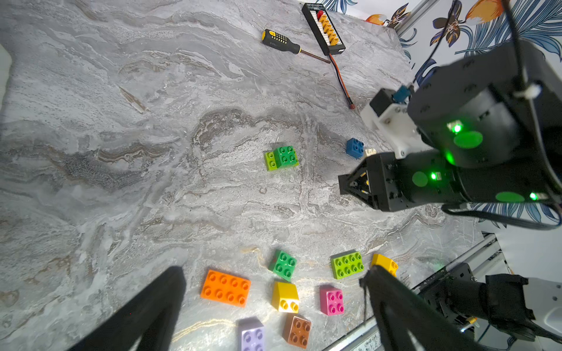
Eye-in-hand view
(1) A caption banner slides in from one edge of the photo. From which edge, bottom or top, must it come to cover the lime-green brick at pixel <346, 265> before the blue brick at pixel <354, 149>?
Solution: Bottom.
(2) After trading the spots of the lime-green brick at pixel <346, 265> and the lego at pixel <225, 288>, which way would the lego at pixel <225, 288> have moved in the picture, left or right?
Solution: Right.
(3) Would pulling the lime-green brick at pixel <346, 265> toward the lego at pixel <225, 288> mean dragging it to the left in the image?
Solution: Yes.
